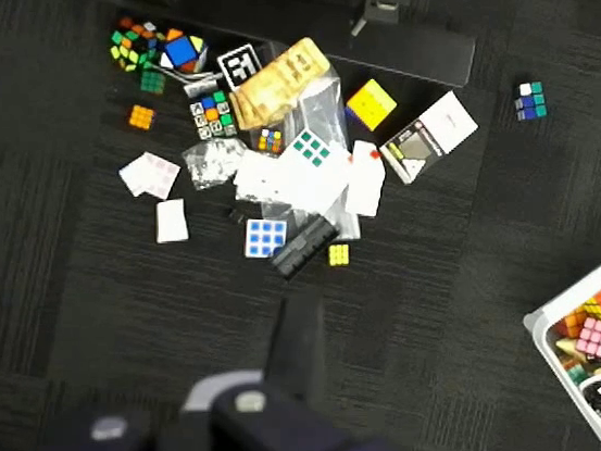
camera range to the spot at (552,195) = 1.34 metres.
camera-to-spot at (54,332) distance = 1.34 metres.
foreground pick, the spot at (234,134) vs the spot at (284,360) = The spot at (284,360).
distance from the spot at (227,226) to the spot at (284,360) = 1.21 metres.
